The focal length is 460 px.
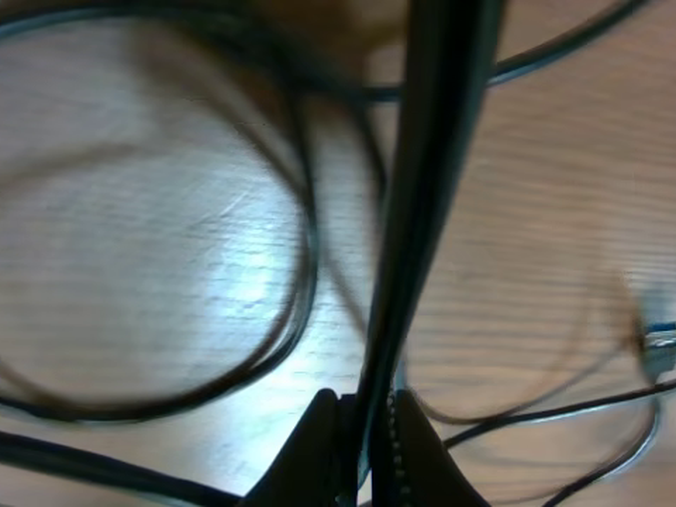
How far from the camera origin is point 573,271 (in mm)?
164

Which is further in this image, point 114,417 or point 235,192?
point 114,417

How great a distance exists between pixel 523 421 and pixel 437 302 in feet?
0.333

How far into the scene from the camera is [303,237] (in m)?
0.135

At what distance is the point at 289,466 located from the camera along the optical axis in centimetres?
6.3

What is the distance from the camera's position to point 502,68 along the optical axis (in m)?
0.116

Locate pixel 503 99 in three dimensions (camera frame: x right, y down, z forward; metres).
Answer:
(0.045, -0.042, 0.121)

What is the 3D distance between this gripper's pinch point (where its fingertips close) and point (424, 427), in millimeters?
24

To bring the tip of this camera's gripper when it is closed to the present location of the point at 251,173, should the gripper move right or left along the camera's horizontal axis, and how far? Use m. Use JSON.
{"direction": "left", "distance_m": 0.027}

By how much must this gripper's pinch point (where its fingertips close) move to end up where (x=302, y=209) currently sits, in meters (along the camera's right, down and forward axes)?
(-0.015, -0.046, 0.035)

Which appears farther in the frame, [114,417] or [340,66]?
[114,417]

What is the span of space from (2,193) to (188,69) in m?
0.055

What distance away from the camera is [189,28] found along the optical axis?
10.0 centimetres

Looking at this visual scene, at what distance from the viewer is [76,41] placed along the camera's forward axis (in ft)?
0.323

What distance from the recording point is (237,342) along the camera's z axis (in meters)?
0.154

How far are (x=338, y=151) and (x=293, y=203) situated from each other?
1.9 centimetres

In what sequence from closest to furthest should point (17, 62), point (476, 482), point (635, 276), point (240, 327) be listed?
point (17, 62) < point (240, 327) < point (635, 276) < point (476, 482)

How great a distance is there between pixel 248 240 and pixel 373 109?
50 millimetres

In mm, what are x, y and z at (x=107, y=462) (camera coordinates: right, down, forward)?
(-86, 78, 175)

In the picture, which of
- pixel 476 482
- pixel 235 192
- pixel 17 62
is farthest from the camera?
pixel 476 482

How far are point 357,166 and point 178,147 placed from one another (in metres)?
0.046

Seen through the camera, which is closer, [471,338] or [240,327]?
[240,327]

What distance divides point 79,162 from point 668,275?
0.676 feet

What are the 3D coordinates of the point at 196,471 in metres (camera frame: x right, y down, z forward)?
(-0.058, 0.089, 0.189)

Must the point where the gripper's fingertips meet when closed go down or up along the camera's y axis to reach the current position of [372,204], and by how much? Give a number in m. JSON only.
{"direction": "up", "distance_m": 0.048}

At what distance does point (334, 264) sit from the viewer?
0.467 feet

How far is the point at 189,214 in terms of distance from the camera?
12.5cm
